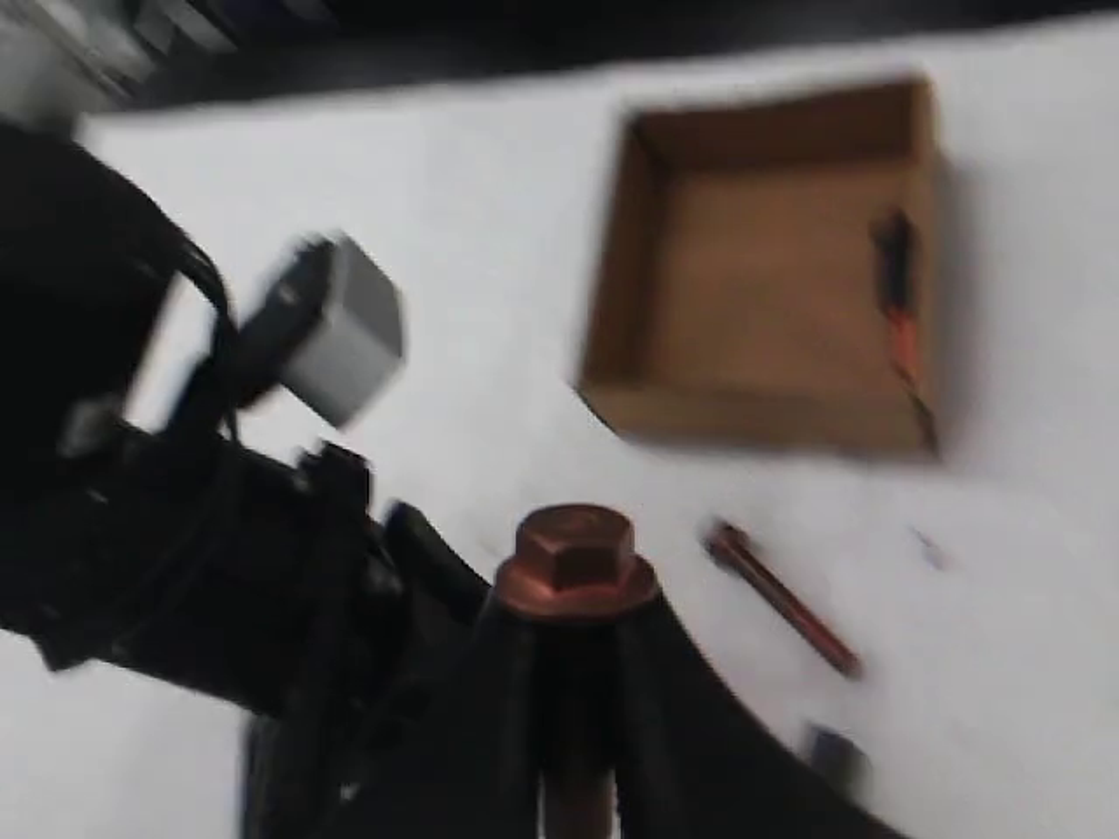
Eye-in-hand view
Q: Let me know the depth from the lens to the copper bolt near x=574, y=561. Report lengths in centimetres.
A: 10.0 centimetres
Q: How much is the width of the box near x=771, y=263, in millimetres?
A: 155 millimetres
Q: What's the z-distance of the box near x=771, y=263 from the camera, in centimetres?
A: 44.4 centimetres
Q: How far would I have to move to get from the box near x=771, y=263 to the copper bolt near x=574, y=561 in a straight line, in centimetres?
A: 36.9 centimetres
